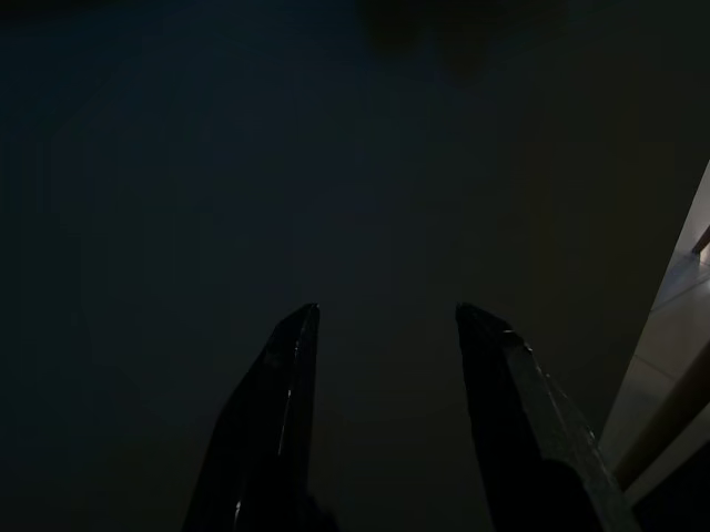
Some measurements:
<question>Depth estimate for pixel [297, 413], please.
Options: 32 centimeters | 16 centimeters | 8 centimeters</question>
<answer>8 centimeters</answer>
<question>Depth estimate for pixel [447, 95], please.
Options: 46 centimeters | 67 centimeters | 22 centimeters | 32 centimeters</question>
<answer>22 centimeters</answer>
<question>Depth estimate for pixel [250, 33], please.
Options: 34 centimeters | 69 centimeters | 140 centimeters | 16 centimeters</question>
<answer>16 centimeters</answer>
